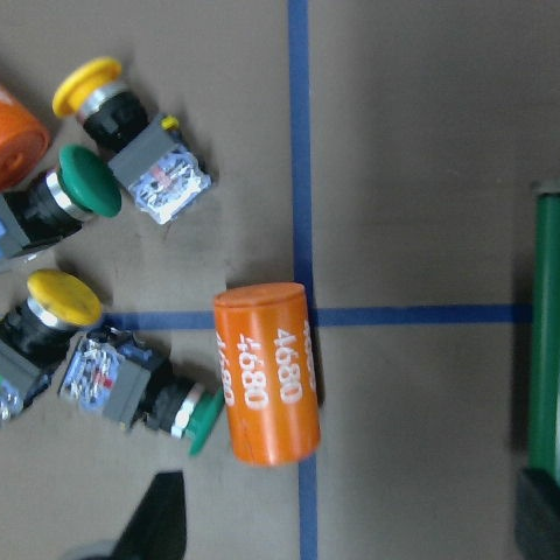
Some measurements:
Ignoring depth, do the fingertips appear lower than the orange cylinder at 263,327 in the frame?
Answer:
Yes.
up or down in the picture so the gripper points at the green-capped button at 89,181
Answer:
Up from the camera's view.
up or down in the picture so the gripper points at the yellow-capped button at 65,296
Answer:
Up from the camera's view.
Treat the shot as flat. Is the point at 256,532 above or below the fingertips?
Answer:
In the shot, the point at 256,532 is below the fingertips.
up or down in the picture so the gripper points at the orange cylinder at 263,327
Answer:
Up from the camera's view.
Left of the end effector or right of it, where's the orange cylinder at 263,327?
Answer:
Left!
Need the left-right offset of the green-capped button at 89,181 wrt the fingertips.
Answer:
About 0.113 m left, I think.
